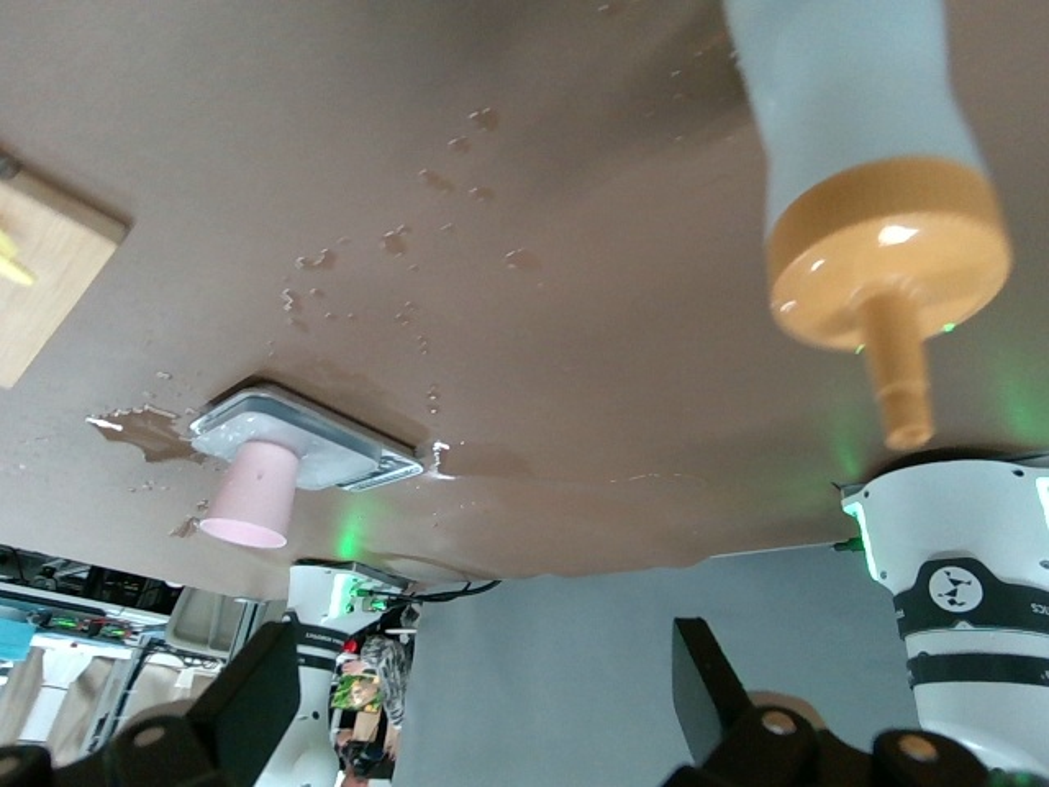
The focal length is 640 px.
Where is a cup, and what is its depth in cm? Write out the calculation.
Pixel: (254, 500)
Opposite edges: (238, 545), (264, 441)
Size in the image = sqrt((264 - 238)**2 + (545 - 441)**2) = 107 px
Physical size ~ 10.0 cm
Depth = focal length * physical size / size in the image = 640 * 10.0 / 107 = 59.8 cm
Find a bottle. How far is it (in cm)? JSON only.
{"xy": [853, 99], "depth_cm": 18.4}
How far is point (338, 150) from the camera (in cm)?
33.7
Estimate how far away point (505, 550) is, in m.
1.03
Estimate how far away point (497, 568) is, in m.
1.15
